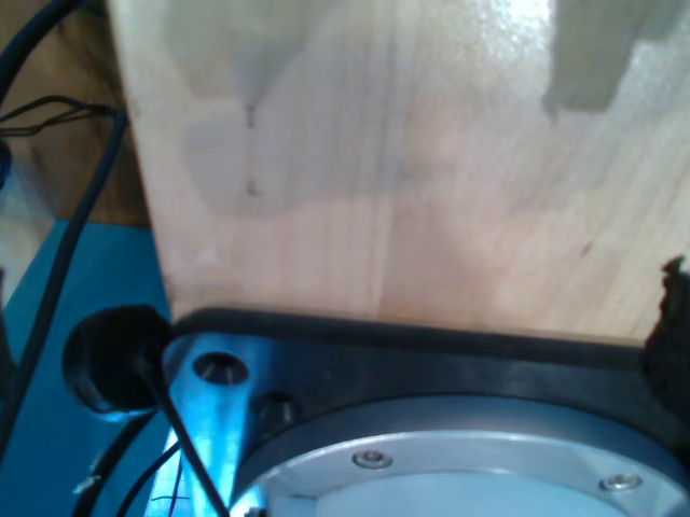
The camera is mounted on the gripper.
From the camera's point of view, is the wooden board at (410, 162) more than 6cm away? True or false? true
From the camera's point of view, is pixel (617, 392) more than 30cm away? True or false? false
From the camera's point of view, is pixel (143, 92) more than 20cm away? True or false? false
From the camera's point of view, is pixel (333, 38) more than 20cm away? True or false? false
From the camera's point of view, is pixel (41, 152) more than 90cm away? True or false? true
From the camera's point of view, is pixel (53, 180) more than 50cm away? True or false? true
